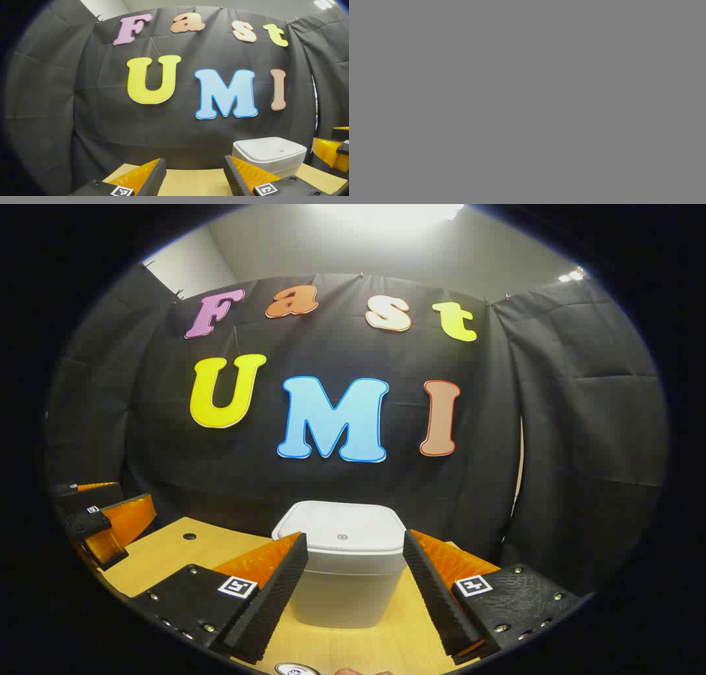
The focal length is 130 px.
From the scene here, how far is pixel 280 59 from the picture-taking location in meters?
0.742

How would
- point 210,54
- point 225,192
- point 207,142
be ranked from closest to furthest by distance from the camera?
1. point 225,192
2. point 207,142
3. point 210,54

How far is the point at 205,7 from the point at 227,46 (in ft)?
1.782

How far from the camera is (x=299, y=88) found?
27.18 inches

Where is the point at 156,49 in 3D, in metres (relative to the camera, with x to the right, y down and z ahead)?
(-0.135, -0.389, 0.847)

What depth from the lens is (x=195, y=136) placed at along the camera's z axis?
28.57 inches

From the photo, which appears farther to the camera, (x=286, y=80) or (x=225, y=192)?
(x=286, y=80)

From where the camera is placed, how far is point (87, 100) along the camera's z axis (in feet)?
2.734

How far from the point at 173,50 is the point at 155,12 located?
55.8 centimetres

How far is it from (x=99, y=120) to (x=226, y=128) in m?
0.877

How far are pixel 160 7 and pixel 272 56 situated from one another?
1120 millimetres

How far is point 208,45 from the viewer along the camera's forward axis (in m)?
0.818

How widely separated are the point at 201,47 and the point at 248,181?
0.907 metres

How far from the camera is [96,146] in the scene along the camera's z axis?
785 millimetres

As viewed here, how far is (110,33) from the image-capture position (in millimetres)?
918

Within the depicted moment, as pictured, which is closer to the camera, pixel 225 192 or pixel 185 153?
pixel 225 192

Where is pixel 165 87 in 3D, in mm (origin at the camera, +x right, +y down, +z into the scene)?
(-59, -78, 785)

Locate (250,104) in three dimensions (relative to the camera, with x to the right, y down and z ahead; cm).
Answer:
(49.7, 4.8, 72.1)

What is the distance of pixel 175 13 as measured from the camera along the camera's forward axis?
884 mm

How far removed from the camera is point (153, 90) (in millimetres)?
806

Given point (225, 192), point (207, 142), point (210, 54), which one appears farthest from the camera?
point (210, 54)

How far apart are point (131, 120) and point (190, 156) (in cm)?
44.6

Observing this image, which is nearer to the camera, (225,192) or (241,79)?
(225,192)
